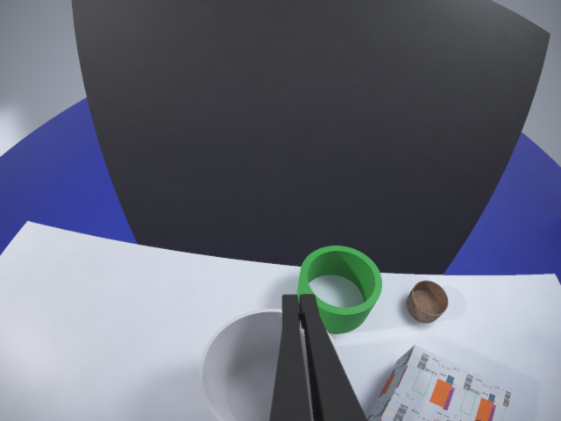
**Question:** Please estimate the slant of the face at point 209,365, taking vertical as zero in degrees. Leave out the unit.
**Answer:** 1

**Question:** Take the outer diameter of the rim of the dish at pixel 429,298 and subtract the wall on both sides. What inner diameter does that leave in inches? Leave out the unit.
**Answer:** 2.0

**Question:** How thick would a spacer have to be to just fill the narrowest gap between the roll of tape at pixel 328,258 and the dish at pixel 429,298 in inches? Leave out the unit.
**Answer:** 1.9

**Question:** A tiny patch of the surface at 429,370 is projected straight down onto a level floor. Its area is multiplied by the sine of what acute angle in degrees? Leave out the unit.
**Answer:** 90

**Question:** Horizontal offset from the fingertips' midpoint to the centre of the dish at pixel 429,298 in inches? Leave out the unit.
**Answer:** 7.6

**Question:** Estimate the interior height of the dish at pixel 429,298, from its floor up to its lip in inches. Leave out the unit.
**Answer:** 0.8

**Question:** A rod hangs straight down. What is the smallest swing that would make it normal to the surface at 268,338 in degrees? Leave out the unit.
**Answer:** 85

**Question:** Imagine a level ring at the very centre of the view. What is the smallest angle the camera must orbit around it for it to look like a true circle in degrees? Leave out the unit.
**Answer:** 49

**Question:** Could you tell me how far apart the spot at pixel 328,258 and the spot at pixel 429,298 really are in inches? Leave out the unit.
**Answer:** 6.0

